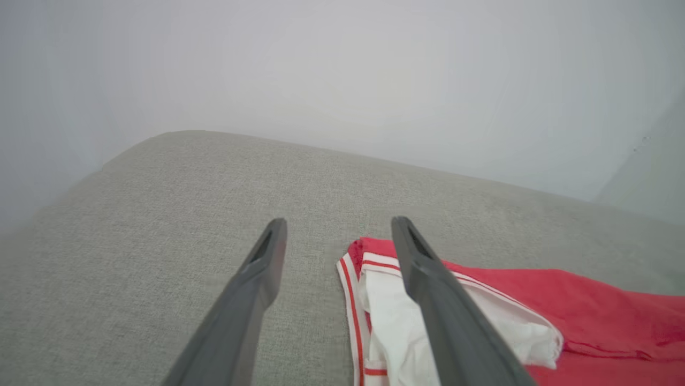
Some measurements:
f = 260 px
Q: Which sits further from the lens, the surface at 60,371 or the surface at 155,106?
A) the surface at 60,371
B) the surface at 155,106
A: B
Q: Tell me how far into the scene the surface at 93,164 sits, measured from the camera.
A) 67.1 centimeters
B) 137.2 centimeters
A: A
Q: Can you tell how far the surface at 389,335 is from the camera?
A) 29.2 centimeters
B) 17.9 centimeters
C) 47.8 centimeters
A: B
Q: Quick one: depth of the surface at 60,341?
A) 4.0 centimeters
B) 16.4 centimeters
C) 8.1 centimeters
D) 33.1 centimeters
A: B
Q: Tell me how far into the scene the surface at 248,18 sits, measured from the camera.
A) 49.0 centimeters
B) 100.3 centimeters
C) 70.1 centimeters
A: A
Q: Give me the depth of the surface at 53,78.
A) 104.5 centimeters
B) 54.8 centimeters
C) 380.3 centimeters
D) 199.4 centimeters
A: B
Q: Estimate the true distance between the surface at 389,335 and the surface at 60,341.
A) 22.4 centimeters
B) 10.0 centimeters
C) 15.0 centimeters
D) 33.6 centimeters
A: A
